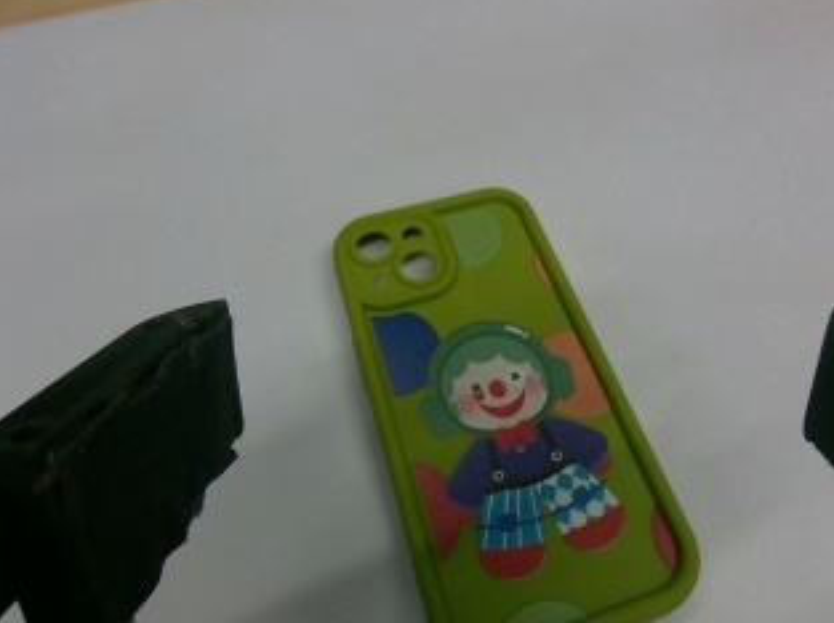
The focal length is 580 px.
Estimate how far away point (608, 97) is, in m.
0.27
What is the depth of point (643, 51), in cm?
28.6
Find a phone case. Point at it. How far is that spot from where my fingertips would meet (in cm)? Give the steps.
Where the fingertips would meet: pixel (518, 342), depth ≈ 11.4 cm
Phone case: pixel (550, 536), depth ≈ 16.0 cm
Ahead = object depth - fingertip depth = 16.0 - 11.4 = 4.6 cm
Right of the fingertips ≈ 1.3 cm
Down from the fingertips ≈ 5.7 cm
Total distance = √(ahead² + right² + down²) = √(4.6² + 1.3² + 5.7²) = 7.4 cm
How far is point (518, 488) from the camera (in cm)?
16.7
